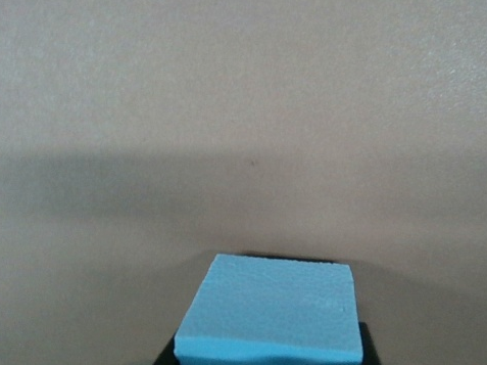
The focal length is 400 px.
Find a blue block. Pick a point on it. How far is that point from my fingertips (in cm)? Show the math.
Where the fingertips would meet: at (274, 356), depth ≈ 16.4 cm
Blue block: at (268, 351), depth ≈ 12.4 cm
Ahead = object depth - fingertip depth = 12.4 - 16.4 = -4.0 cm
Right of the fingertips ≈ 0.1 cm
Down from the fingertips ≈ -1.7 cm
Straight-line distance = √(ahead² + right² + down²) = √((-4.0)² + 0.1² + (-1.7)²) = 4.3 cm
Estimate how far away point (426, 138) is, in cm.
15.9
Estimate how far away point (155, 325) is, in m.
0.186
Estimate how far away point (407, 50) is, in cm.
15.3
